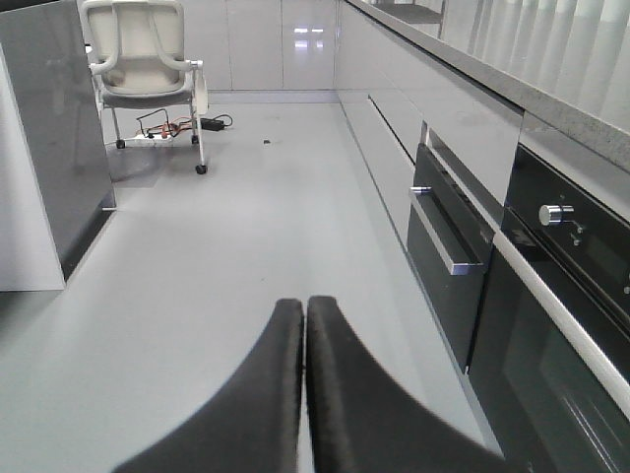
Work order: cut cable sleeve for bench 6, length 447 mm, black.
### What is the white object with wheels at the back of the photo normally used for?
Sitting on

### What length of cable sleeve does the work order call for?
447 mm

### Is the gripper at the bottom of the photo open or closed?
The gripper looks closed, with its two dark fingers together.

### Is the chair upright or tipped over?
The chair is standing upright.

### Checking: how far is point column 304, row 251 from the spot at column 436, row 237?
Looks like 2.4 feet.

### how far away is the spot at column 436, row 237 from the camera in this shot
I'd estimate 4.0 feet.

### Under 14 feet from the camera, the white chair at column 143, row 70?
yes

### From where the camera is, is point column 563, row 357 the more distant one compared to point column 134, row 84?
no

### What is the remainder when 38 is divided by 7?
The remainder is 3, because 7 times 5 is 35.

